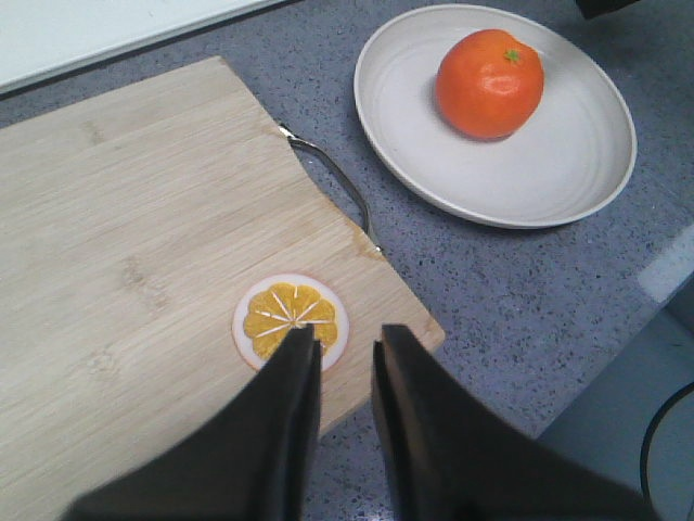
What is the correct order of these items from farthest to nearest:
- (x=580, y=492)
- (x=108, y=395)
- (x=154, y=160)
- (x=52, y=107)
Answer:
(x=52, y=107) → (x=154, y=160) → (x=108, y=395) → (x=580, y=492)

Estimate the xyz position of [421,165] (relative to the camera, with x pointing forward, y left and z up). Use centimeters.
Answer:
(36.1, -5.0, 4.8)

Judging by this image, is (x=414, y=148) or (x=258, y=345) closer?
(x=258, y=345)

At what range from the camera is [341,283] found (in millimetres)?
289

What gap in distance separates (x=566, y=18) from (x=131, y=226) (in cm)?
40.9

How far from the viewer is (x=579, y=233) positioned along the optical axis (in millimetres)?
356

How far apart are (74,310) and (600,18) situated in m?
0.482

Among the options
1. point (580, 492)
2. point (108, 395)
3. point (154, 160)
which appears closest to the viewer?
point (580, 492)

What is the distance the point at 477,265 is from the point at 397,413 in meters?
0.245

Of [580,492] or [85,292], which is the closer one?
[580,492]

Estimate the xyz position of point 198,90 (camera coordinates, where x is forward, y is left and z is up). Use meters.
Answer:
(0.342, 0.095, 0.093)

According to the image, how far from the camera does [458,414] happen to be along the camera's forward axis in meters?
0.080

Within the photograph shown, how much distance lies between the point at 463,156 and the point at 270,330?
0.192 meters

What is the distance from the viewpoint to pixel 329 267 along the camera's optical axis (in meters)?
0.292

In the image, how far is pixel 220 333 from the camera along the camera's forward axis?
0.870 feet

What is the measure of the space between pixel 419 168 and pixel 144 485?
0.314 metres

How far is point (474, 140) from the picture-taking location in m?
0.383

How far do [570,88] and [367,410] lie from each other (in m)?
0.298

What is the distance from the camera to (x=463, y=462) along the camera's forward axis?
0.220ft

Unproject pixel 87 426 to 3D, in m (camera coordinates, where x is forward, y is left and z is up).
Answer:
(0.236, 0.115, -0.083)

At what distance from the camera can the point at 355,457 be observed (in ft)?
0.851

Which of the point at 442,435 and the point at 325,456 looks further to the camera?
the point at 325,456

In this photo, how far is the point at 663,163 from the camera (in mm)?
402
